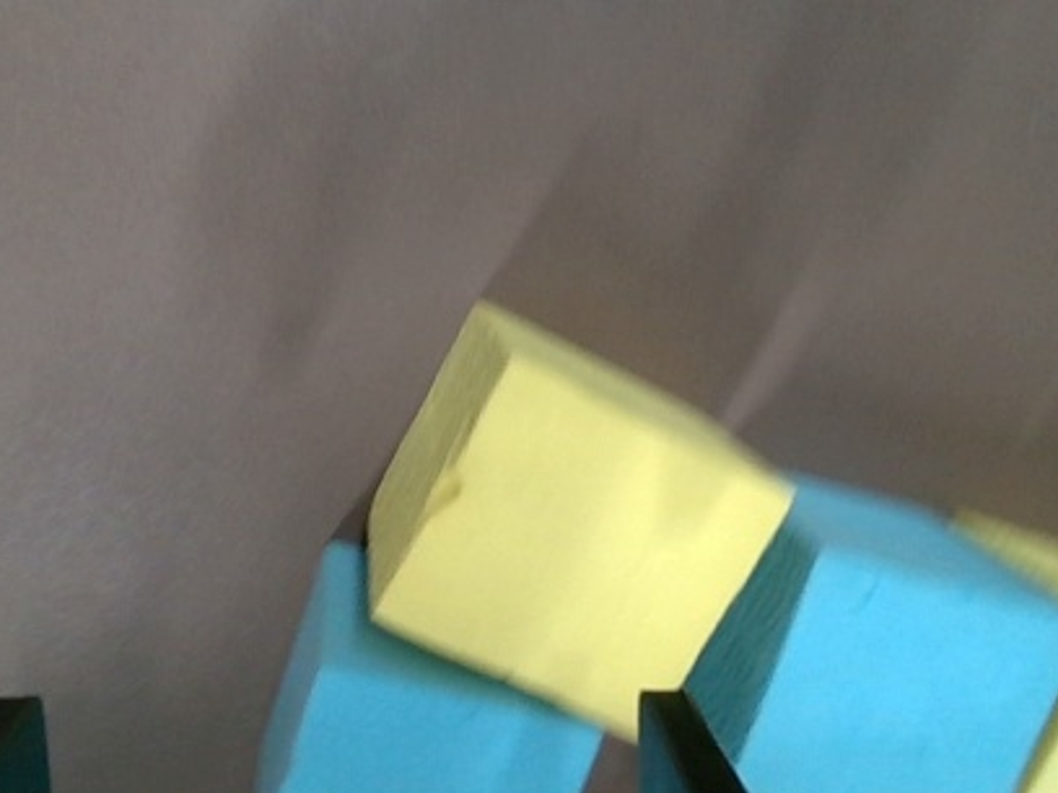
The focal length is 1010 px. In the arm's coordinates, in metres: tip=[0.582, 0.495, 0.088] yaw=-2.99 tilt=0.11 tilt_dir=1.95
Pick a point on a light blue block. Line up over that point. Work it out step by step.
Light blue block: pixel (880, 680)
Going straight down, the gripper lands at: (354, 493)
Offset right in the image ≈ 0.107 m
Offset up in the image ≈ -0.020 m
Image right, in the arm's axes = (cos(yaw), sin(yaw)) = (cos(-2.99), sin(-2.99)) = (-0.989, -0.151)
Image up, in the arm's axes = (-sin(yaw), cos(yaw)) = (0.151, -0.989)
Move = offset right × image right + offset up × image up = 0.107 × (-0.989, -0.151) + (-0.020) × (0.151, -0.989) = (-0.109, 0.004) m
Target = tip + move = (0.582, 0.495) + (-0.109, 0.004) = (0.473, 0.499) m
Distance to move = √((-0.109)² + 0.004²) = 0.109 m
Lined up to begin with (within 0.02 m)? 0.109 ≥ 0.02, so no
